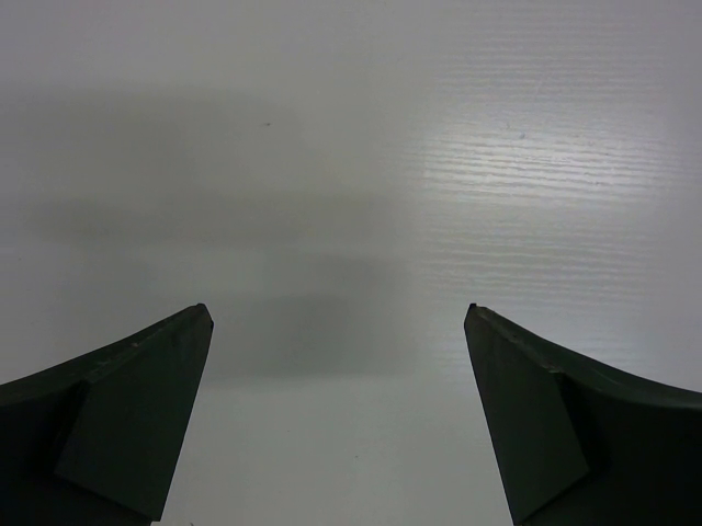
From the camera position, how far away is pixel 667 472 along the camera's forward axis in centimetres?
5.7

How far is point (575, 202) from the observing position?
0.673ft

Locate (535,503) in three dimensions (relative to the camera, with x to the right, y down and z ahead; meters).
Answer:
(0.040, 0.054, 0.095)

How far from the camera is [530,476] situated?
0.097m

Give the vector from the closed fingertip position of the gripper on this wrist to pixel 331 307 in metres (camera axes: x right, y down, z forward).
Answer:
(-0.005, 0.004, 0.068)

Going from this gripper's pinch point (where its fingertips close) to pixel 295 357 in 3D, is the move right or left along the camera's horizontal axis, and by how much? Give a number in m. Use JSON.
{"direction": "left", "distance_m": 0.024}

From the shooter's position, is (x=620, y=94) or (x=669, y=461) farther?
(x=620, y=94)

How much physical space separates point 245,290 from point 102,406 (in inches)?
5.03

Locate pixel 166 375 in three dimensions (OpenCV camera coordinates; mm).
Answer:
(-52, 31, 117)

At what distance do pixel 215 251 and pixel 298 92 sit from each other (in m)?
0.085

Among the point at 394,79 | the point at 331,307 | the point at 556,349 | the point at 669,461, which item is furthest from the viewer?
the point at 331,307

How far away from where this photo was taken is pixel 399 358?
0.224 m

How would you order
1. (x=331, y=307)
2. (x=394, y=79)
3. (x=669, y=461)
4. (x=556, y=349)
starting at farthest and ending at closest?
1. (x=331, y=307)
2. (x=394, y=79)
3. (x=556, y=349)
4. (x=669, y=461)

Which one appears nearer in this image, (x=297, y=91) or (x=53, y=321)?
(x=297, y=91)

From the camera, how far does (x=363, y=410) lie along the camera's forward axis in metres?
0.231

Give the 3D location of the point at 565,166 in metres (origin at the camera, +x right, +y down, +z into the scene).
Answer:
(0.099, -0.046, 0.201)

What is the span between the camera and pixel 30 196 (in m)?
0.203

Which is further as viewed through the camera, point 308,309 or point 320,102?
point 308,309

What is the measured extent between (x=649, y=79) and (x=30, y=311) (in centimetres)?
31.9

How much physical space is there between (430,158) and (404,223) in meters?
0.032

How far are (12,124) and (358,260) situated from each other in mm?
171

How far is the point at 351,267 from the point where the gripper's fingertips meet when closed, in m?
0.065

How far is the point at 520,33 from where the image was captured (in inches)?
7.40

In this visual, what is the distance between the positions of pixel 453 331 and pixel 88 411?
0.171 metres

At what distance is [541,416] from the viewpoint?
9.1cm

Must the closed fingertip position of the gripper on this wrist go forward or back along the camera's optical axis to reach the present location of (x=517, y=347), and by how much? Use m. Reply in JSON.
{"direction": "back", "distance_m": 0.046}

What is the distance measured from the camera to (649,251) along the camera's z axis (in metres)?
0.211
